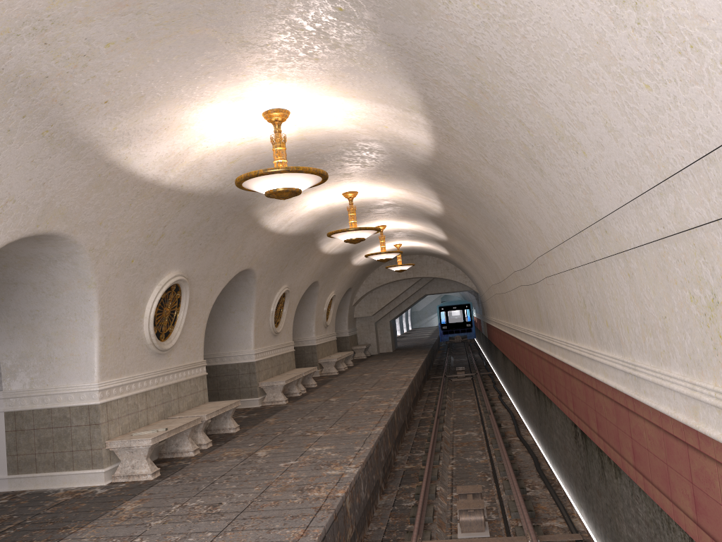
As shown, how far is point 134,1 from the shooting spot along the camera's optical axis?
4.26 m

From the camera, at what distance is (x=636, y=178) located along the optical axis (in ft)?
10.2

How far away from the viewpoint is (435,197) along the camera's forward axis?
34.5 feet

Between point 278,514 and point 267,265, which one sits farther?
point 267,265

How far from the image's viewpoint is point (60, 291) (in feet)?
24.5

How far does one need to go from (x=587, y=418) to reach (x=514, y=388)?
10359 millimetres

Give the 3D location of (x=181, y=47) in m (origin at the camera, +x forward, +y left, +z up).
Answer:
(5.01, 1.44, 1.79)

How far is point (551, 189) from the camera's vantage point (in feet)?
15.7

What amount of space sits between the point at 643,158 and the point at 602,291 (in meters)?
2.02

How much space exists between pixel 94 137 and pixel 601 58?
4653mm

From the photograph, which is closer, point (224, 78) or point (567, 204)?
point (567, 204)

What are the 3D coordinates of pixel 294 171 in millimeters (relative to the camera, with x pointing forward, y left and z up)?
(6315, 673, 1008)

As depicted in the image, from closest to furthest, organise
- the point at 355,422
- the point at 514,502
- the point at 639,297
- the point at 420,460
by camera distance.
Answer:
the point at 639,297 < the point at 514,502 < the point at 355,422 < the point at 420,460

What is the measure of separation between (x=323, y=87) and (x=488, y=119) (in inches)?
75.5

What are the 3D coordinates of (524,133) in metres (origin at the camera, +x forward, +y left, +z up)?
(4.39, -1.15, 0.96)

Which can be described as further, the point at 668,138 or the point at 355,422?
the point at 355,422

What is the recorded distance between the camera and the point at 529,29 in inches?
120

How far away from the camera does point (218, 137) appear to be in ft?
23.3

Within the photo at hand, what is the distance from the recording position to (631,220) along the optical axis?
347cm

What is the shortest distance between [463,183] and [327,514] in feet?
14.2

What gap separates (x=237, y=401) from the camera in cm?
1061

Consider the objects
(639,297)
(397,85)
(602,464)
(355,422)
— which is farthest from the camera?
(355,422)

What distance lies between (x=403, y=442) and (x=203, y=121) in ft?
29.2
